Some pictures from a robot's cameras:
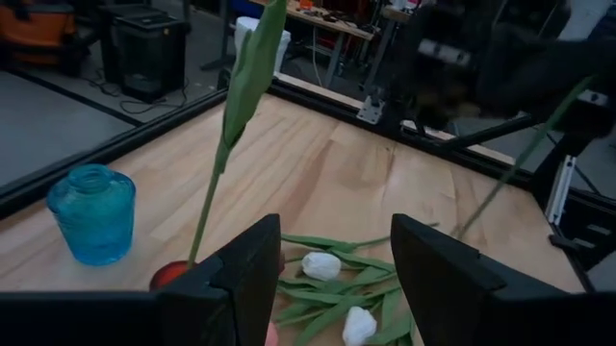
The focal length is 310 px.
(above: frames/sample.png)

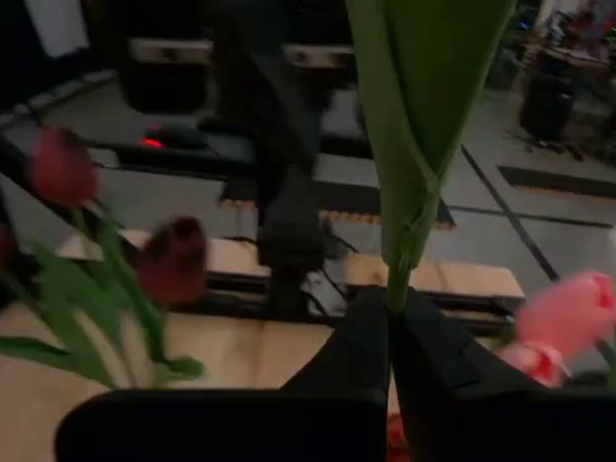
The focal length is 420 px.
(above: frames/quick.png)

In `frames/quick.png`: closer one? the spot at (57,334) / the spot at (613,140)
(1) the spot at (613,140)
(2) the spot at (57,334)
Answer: 2
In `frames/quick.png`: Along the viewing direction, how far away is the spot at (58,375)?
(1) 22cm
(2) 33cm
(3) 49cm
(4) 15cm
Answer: 3
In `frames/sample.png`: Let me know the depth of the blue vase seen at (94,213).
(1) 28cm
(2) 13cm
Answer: 1
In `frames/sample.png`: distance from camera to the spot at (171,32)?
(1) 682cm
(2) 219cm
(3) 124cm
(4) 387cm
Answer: 2
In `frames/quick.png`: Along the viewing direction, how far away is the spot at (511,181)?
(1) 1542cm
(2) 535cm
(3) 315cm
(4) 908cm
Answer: 3
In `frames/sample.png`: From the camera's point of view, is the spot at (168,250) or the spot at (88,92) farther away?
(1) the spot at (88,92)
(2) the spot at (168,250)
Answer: 1
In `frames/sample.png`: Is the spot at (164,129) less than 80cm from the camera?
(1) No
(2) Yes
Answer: 2
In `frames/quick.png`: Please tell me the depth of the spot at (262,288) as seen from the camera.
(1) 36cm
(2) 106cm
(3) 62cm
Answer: 3
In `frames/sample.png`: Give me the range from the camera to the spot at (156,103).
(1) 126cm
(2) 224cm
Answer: 2
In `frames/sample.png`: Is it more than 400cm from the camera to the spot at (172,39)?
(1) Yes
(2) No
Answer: 2
